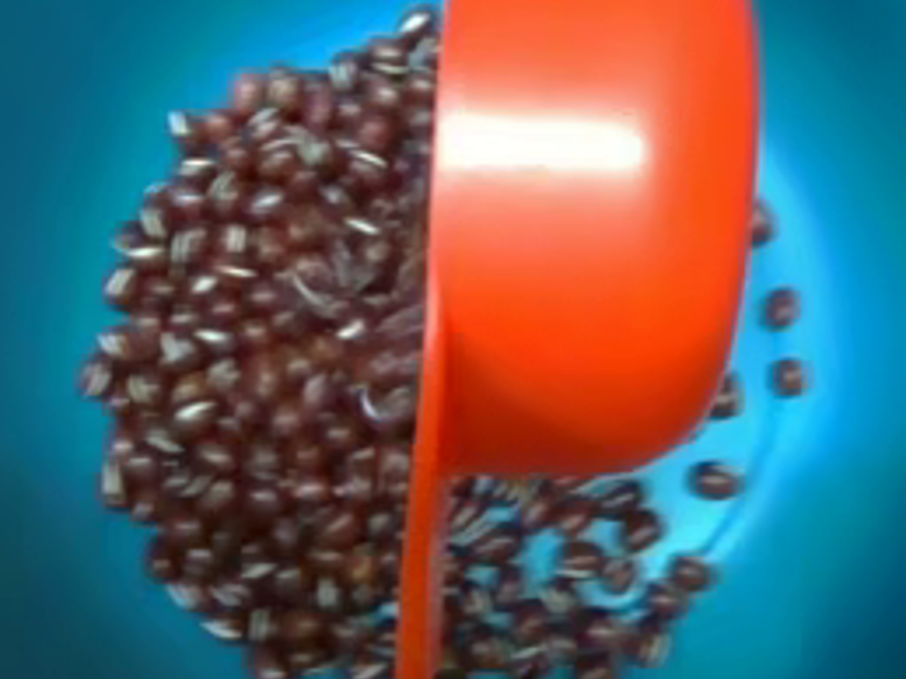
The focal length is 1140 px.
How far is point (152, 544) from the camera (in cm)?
17.3
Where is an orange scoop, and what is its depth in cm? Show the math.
Location: (599, 57)
Opposite edges: (430, 328), (726, 351)
Size in the image = √((726 − 430)² + (351 − 328)²) = 297 px
Actual size ≈ 2.8 cm
Distance = focal length × actual size / size in the image = 1140 × 2.8 / 297 = 10.7 cm
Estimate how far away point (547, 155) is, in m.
0.10
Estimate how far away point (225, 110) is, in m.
0.19
